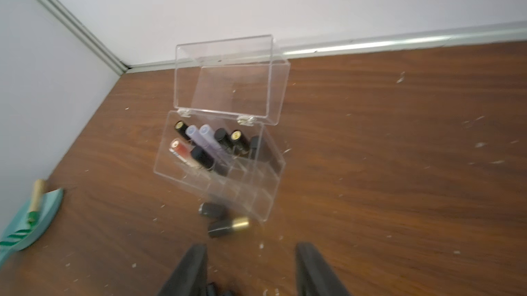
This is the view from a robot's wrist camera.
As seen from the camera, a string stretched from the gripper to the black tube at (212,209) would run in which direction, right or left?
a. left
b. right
a. left
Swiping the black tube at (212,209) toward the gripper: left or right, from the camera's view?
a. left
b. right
b. right
